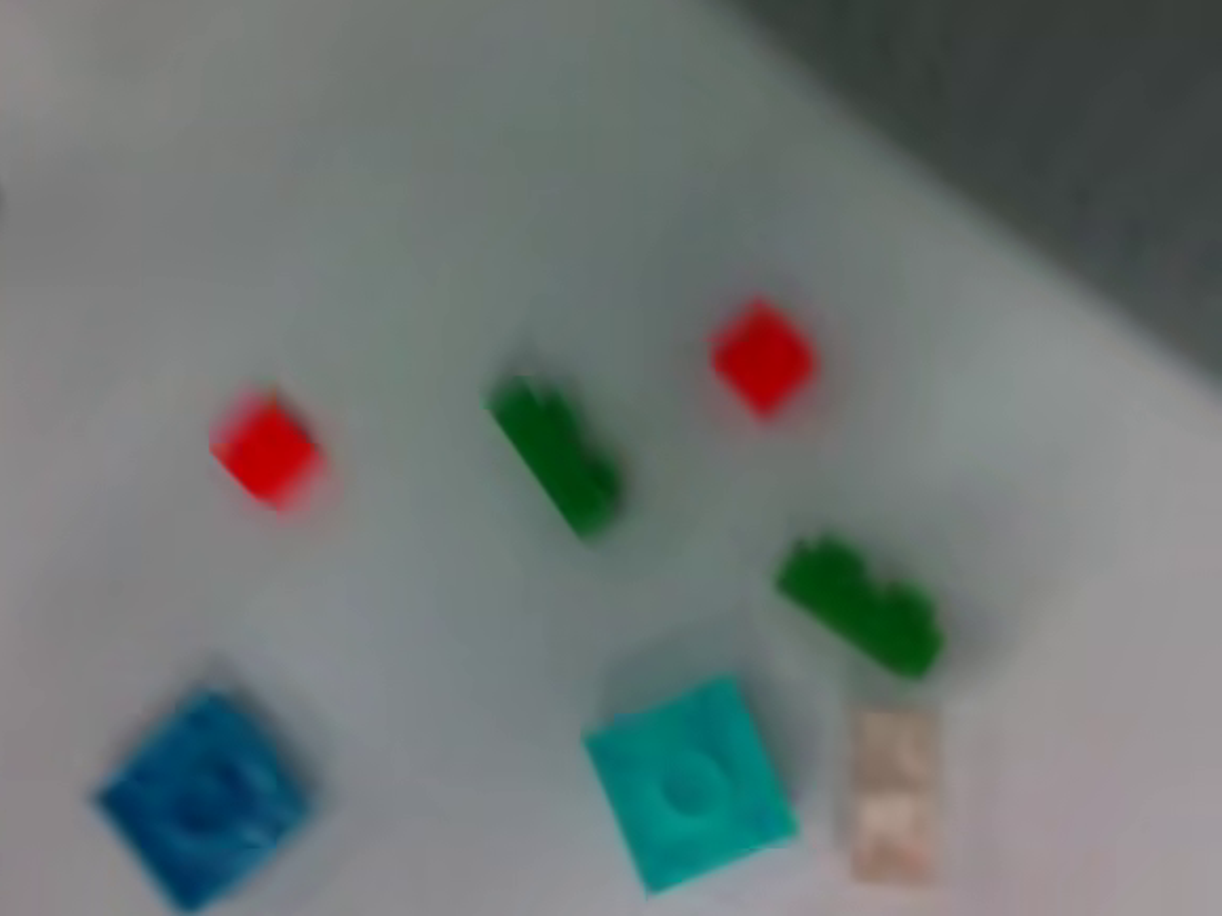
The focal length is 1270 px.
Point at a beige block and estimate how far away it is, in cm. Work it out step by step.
Position in the image: (895, 792)
Opposite edges: (850, 794), (940, 796)
Size in pixels = √((940 - 850)² + (796 - 794)²) = 90 px
Real size ≈ 1.6 cm
Distance = focal length · real size / size in pixels = 1270 · 1.6 / 90 = 22.6 cm
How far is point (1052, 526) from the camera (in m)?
0.25
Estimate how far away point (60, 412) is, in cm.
27.9
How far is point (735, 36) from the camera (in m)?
0.27
